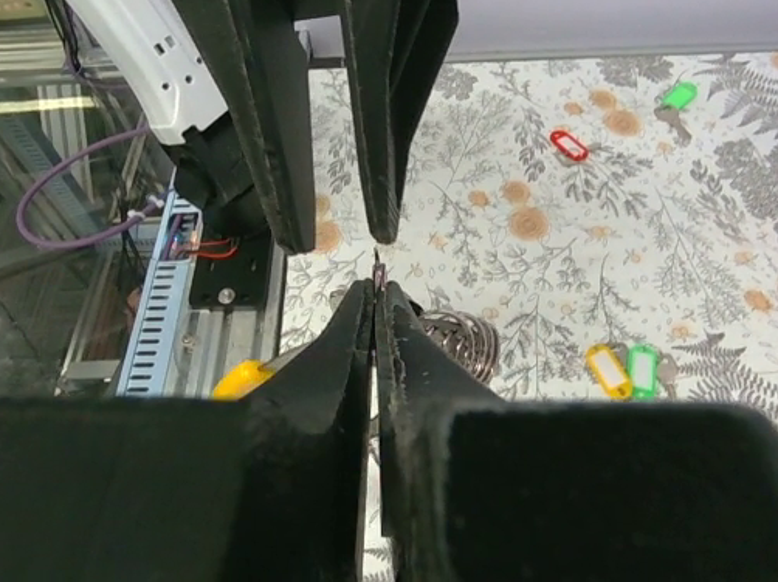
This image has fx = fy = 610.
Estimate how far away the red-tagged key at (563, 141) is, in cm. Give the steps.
Physical span: about 4.6 cm
Opposite edges: (552, 132), (585, 158)
Span in pixels = sqrt((585 - 552)^2 + (158 - 132)^2) = 42 px
Distance from the camera = focal length * physical span / span in pixels = 610 * 4.6 / 42 = 66.8 cm
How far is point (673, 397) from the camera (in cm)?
48.3
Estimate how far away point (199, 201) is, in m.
0.52
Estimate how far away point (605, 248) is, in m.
0.57
